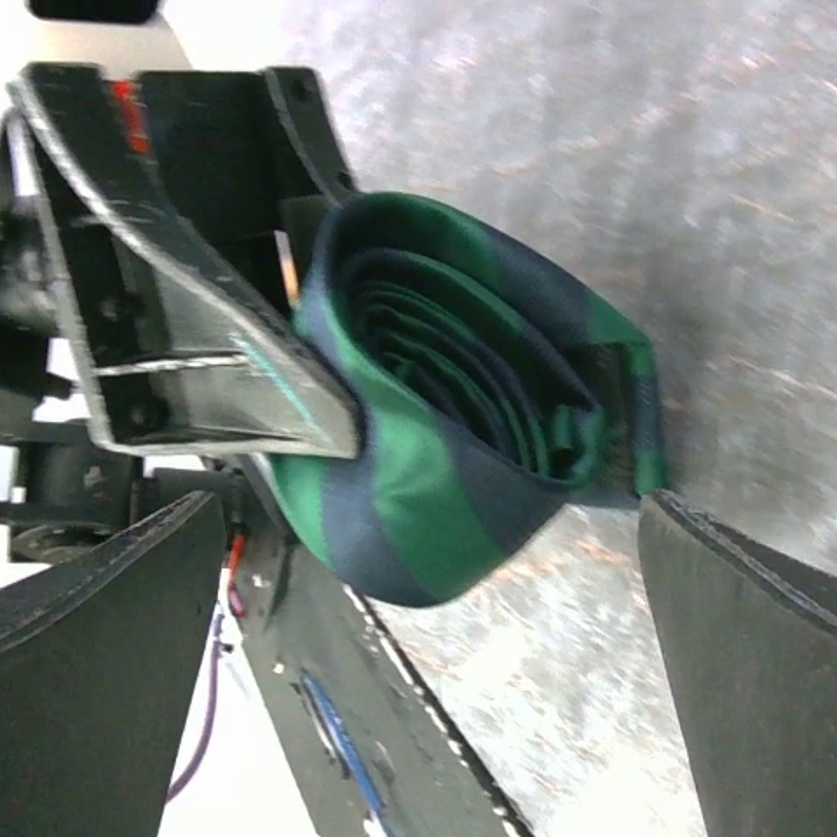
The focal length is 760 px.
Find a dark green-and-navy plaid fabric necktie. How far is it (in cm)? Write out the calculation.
Position in the image: (494, 367)
Endpoints: (445, 600), (507, 235)
Size in the image = √((507 - 445)² + (600 - 235)²) = 370 px
Actual size ≈ 9.1 cm
Distance from the camera = focal length × actual size / size in the image = 760 × 9.1 / 370 = 18.7 cm
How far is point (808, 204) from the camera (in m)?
0.18
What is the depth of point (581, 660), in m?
0.23
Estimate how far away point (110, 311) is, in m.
0.20
